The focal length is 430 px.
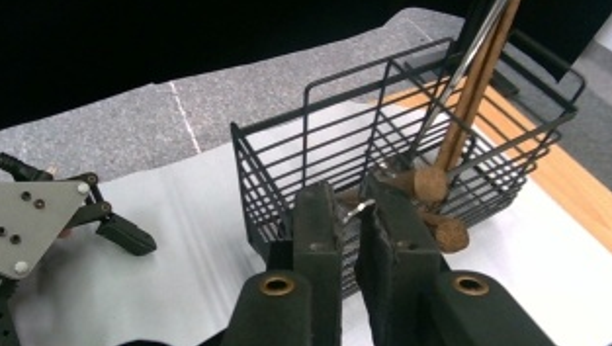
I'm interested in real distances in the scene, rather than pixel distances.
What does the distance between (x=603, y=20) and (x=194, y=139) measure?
114.5 centimetres

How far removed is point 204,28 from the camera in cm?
107.9

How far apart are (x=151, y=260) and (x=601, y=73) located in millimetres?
1793

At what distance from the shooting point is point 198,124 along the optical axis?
1.32m

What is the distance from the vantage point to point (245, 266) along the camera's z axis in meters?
0.33

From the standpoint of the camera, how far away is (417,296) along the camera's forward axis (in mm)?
76

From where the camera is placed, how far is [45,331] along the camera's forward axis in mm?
287

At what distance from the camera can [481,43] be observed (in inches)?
11.34

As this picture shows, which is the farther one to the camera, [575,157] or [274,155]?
[575,157]

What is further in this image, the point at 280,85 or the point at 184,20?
the point at 280,85

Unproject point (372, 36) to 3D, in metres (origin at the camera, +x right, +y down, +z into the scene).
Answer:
(0.259, -0.531, 1.678)

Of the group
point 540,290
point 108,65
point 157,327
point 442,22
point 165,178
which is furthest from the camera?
point 442,22

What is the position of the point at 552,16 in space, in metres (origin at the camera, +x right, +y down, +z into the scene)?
(0.693, -0.439, 1.205)

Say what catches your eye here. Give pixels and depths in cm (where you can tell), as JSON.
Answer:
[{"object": "utensil", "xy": [470, 51], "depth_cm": 28.9}, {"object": "basket", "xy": [286, 167]}]

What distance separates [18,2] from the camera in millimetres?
835

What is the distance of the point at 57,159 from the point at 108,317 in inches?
42.05

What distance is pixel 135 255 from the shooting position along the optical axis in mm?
324

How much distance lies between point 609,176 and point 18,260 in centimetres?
151.1
